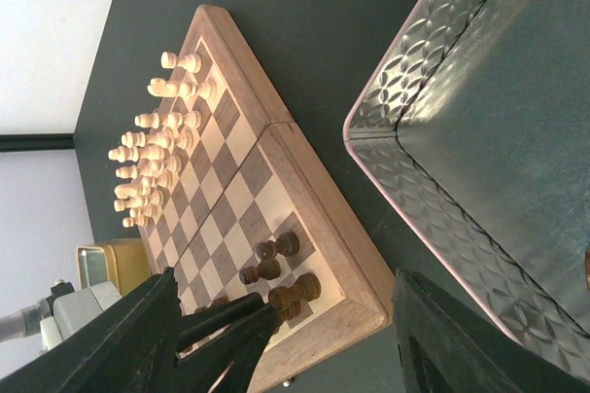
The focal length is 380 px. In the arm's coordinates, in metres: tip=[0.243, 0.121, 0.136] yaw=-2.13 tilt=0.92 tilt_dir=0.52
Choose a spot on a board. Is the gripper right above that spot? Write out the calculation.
Board: pixel (254, 183)
Spot straight below the gripper: (491, 218)
Error right in the picture: about -0.156 m
Error up in the picture: about 0.005 m
Picture right, in the arm's axes = (cos(yaw), sin(yaw)) = (cos(-2.13), sin(-2.13)) = (-0.531, -0.848)
Picture up, in the arm's axes = (-sin(yaw), cos(yaw)) = (0.848, -0.531)
Move = error right * picture right + error up * picture up = -0.156 * (-0.531, -0.848) + 0.005 * (0.848, -0.531) = (0.087, 0.130) m
Target = tip + move = (0.243, 0.121) + (0.087, 0.130) = (0.330, 0.251) m
Length of the move = sqrt(0.087^2 + 0.130^2) = 0.156 m
Lined up (within 0.02 m)? 0.156 >= 0.02, so no
